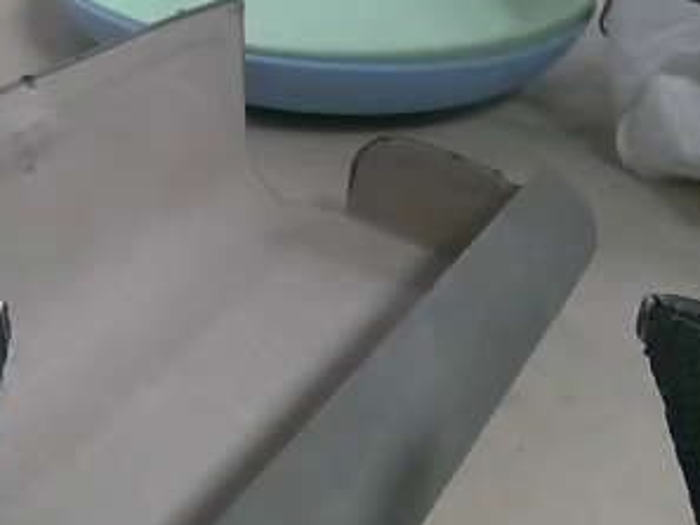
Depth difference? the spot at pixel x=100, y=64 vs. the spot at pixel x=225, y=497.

roughly 28 mm

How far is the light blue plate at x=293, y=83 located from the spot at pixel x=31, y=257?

roughly 110 mm

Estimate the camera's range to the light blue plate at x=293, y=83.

roughly 269 mm

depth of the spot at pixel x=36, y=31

roughly 327 mm

